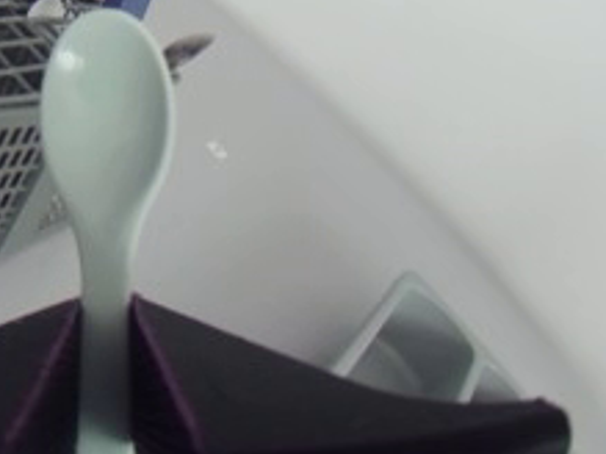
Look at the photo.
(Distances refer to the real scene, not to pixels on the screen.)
<question>Pixel (x=233, y=358) from pixel (x=347, y=178), distance?</question>
<answer>~23.4 in</answer>
<question>Pixel (x=455, y=286) from pixel (x=510, y=92), distance?</question>
<answer>~8.8 in</answer>
<question>Pixel (x=31, y=358) from pixel (x=344, y=261), distance?</question>
<answer>~19.0 in</answer>
